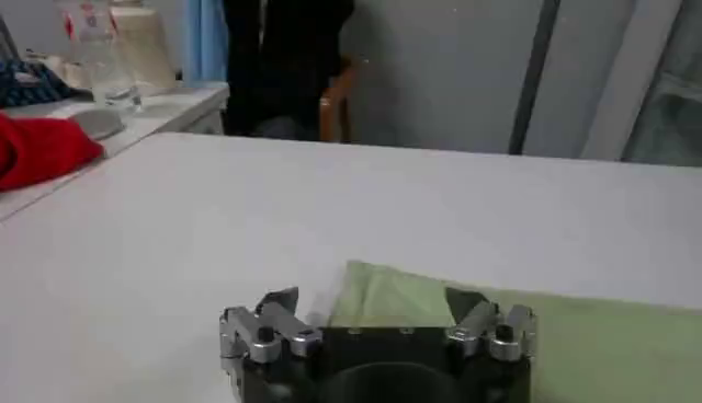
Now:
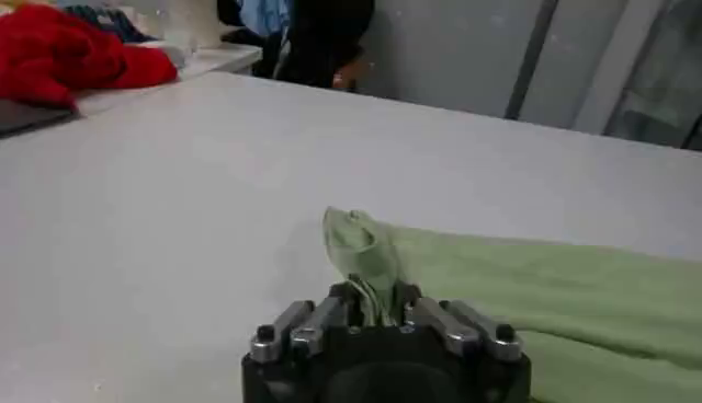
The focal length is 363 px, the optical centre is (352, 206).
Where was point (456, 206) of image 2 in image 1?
out of view
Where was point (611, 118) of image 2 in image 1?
[640, 106]
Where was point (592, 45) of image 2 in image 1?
[607, 24]
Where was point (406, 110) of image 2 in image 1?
[412, 165]
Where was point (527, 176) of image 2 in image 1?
[626, 292]
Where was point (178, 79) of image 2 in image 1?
[105, 156]
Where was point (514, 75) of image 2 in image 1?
[521, 66]
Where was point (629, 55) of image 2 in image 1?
[654, 31]
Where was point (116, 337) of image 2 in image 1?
out of view
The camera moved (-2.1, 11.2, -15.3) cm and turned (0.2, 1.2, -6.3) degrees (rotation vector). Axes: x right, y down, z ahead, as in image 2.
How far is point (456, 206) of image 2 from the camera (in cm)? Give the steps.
Same point in image 1: out of view, so can't triangulate
Estimated depth ≈ 33.0 cm
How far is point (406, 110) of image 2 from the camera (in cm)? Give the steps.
Same point in image 1: (412, 165)
Lens distortion: small
With the camera's turn undone = (412, 165) rotated by (-0.2, -1.2, 6.3) degrees = (408, 173)
Shift in y = 173 − 110 = 63 px
Pixels from centre = 173 − 206 = -33 px
Depth = (focal length × move down − pixels from centre × move ahead) ÷ shift = (363 × 11.2 − (-33) × (-15.3)) ÷ 63 = (4065.6 − 504.9) ÷ 63 = 3560.7 ÷ 63 = 56.5 cm
